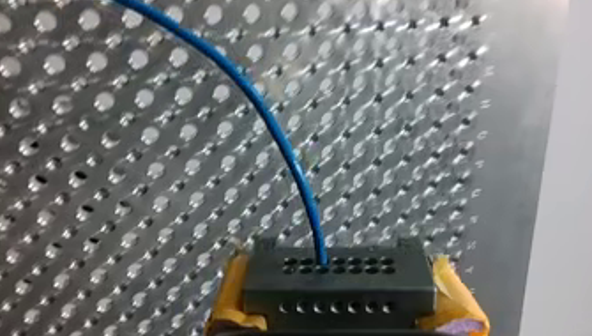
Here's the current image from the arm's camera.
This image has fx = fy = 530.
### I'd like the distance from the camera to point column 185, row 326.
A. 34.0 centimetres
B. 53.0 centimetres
A. 34.0 centimetres

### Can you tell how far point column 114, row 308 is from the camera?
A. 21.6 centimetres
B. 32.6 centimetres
B. 32.6 centimetres

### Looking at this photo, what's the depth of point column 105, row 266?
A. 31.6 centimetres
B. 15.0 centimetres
A. 31.6 centimetres

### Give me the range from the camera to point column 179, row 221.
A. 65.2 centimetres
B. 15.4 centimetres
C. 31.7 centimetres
C. 31.7 centimetres

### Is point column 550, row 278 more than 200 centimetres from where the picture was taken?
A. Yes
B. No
B. No

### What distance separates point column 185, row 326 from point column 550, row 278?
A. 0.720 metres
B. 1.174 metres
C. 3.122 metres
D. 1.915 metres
B. 1.174 metres

